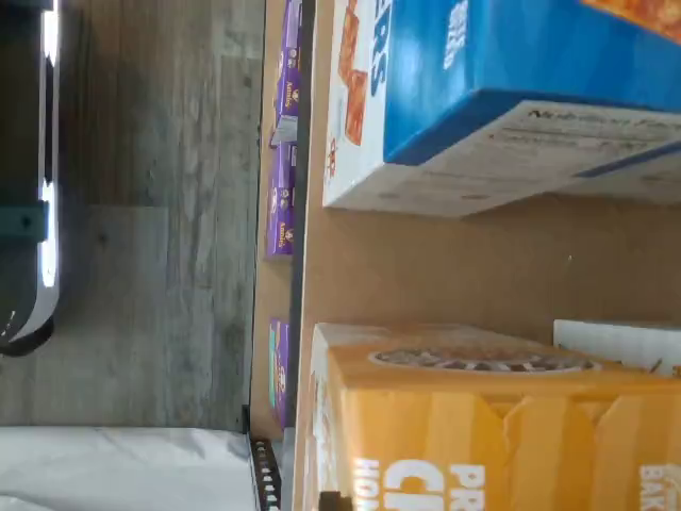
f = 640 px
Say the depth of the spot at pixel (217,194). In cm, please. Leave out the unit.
103.3
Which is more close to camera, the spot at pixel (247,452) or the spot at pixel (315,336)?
spot at pixel (315,336)
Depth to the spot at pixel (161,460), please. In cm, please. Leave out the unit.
93.7
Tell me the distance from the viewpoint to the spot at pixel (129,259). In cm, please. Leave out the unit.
100.5
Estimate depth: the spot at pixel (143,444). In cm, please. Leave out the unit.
94.3
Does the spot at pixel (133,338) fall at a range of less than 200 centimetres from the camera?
yes
